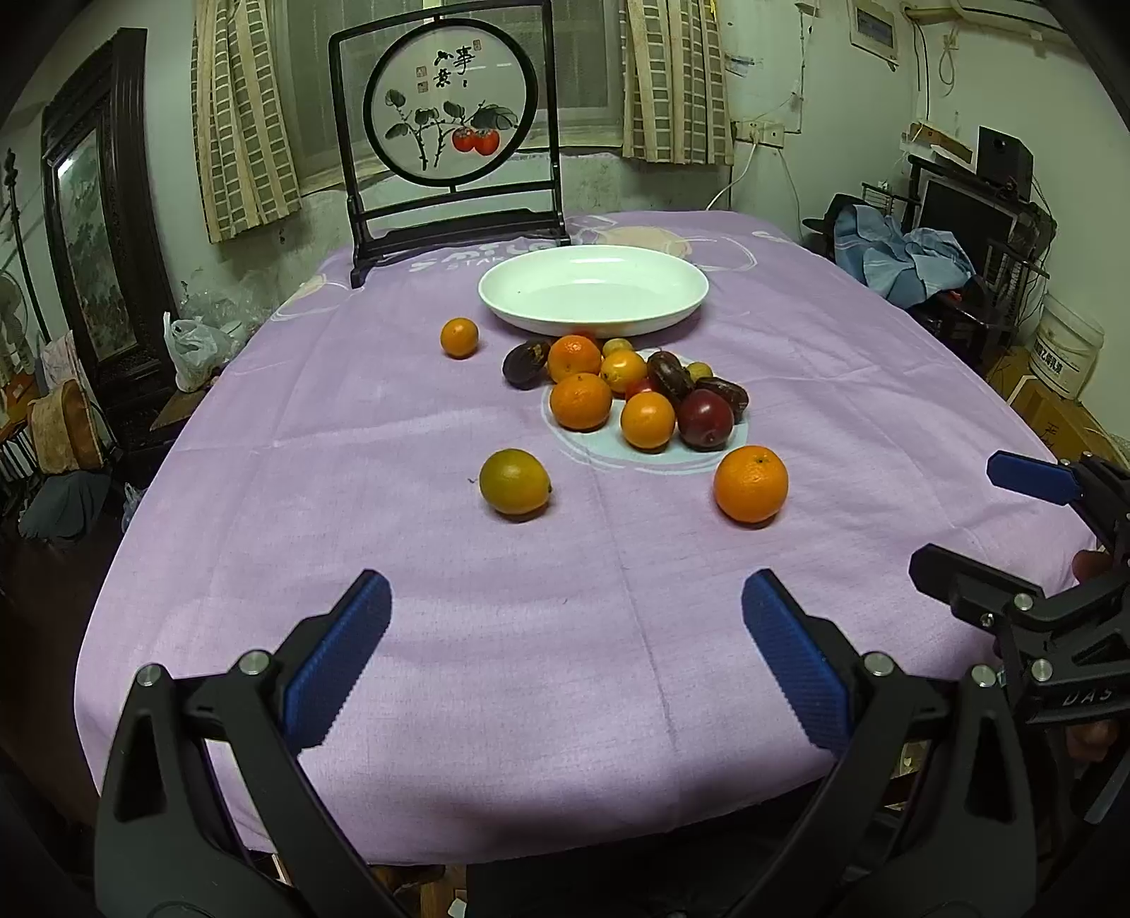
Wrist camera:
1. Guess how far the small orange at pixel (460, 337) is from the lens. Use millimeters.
Around 385 millimeters.
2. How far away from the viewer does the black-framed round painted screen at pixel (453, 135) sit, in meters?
I'd estimate 0.536 meters.
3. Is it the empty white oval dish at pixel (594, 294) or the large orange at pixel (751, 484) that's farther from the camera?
The empty white oval dish, by depth.
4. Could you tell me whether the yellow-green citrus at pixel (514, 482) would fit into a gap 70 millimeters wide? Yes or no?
yes
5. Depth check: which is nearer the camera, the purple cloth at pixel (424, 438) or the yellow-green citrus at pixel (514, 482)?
Closer: the yellow-green citrus
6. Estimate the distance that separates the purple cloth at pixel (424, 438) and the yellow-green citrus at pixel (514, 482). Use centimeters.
Straight line: 10.7 centimeters.
